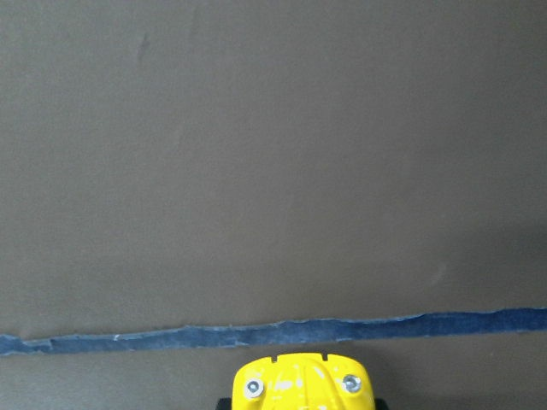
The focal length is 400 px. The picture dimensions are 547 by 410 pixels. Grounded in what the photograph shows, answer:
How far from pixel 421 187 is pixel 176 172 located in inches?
3.48

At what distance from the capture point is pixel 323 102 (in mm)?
138

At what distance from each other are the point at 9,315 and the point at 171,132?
9.6cm

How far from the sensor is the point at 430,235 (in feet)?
0.480

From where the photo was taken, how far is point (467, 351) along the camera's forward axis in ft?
0.507

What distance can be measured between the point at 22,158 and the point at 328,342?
132 mm

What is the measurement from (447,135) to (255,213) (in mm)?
74

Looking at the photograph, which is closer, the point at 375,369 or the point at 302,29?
the point at 302,29

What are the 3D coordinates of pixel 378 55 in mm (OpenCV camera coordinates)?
(35, -52, 135)

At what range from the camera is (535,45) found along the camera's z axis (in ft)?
0.439

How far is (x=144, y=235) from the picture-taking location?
0.482ft

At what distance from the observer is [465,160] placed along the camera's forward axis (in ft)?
0.463

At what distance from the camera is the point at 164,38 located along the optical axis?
0.135m

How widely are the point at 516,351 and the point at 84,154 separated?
0.179 meters

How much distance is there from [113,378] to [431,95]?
0.527 feet

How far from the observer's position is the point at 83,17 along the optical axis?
0.133 m

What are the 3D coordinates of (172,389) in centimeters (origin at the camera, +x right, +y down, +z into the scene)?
(-4.1, 7.3, 15.8)

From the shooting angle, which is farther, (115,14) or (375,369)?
(375,369)

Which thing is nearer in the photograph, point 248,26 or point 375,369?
point 248,26

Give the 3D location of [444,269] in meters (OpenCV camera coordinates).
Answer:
(0.064, 0.023, 0.149)

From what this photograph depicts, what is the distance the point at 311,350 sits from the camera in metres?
0.155
